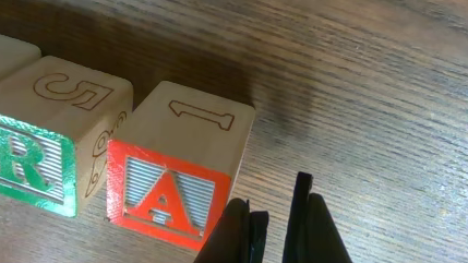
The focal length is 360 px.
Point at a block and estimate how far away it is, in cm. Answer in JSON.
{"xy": [177, 144], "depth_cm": 8.7}
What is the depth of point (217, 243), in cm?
6.6
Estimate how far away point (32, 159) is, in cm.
9.0
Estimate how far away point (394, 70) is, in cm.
9.2
